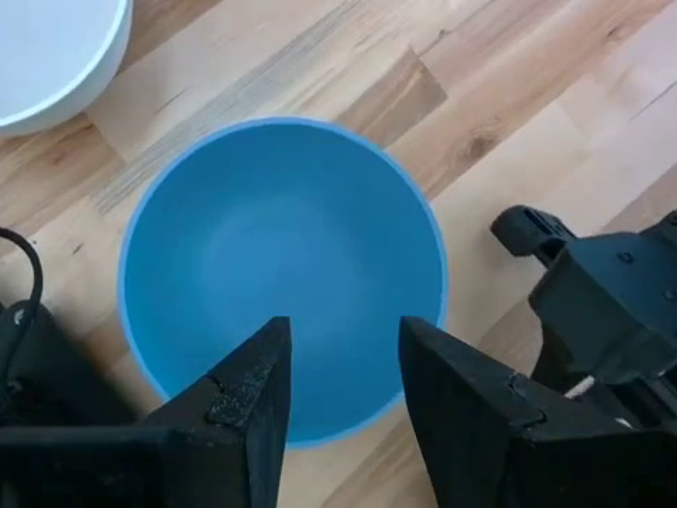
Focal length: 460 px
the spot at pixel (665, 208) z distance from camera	33 cm.
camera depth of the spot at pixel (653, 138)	33 cm.
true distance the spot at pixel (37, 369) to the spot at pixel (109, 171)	12 cm.
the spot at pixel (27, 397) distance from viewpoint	23 cm.
